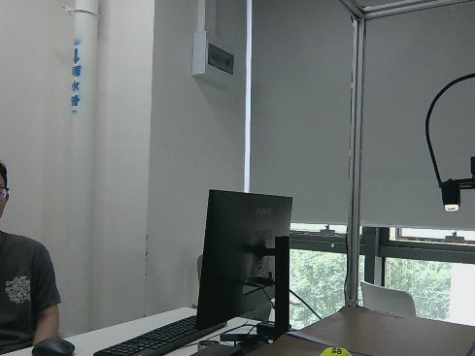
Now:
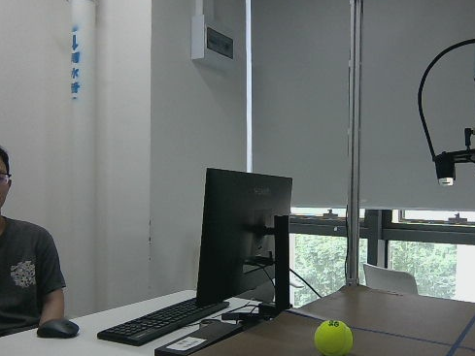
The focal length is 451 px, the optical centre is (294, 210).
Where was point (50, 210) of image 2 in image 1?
[46, 222]
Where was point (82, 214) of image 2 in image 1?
[78, 228]
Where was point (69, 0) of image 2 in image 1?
[72, 14]
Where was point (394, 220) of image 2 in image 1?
[392, 238]
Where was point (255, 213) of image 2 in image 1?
[256, 234]
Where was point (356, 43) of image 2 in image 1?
[359, 65]
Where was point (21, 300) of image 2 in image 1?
[16, 316]
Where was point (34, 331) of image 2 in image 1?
[29, 350]
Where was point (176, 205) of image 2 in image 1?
[173, 220]
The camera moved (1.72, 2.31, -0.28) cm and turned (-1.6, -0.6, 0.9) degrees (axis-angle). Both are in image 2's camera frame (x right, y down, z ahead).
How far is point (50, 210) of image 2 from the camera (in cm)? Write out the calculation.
Same point in image 1: (46, 222)
Lens distortion: small
Corrected for the turn = (46, 222) rotated by (1.6, 0.6, -0.9) degrees = (52, 213)
Shift in y = 213 − 210 = 3 px, too small to triangulate
Depth ≈ 250.3 cm
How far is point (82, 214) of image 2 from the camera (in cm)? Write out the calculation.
Same point in image 1: (78, 228)
Lens distortion: small
Corrected for the turn = (78, 228) rotated by (1.6, 0.6, -0.9) degrees = (84, 219)
Shift in y = 219 − 214 = 5 px, too small to triangulate
Depth ≈ 239.4 cm
